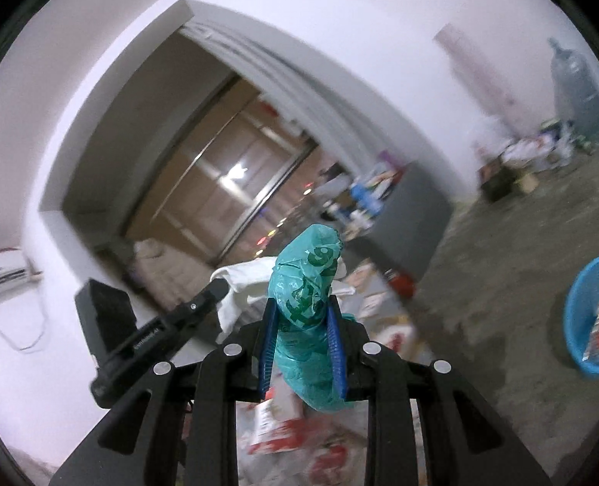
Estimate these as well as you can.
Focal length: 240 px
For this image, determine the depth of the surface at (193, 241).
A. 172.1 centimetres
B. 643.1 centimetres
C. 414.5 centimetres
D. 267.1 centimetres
D.
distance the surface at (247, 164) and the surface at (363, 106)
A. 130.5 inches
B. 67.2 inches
B.
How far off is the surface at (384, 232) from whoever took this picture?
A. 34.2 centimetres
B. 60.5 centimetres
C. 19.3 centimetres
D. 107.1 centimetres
D.
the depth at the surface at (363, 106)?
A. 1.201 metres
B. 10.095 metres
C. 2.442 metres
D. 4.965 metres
A.
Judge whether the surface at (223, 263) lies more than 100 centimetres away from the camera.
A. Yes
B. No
A.
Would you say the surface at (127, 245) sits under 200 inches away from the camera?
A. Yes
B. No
A.
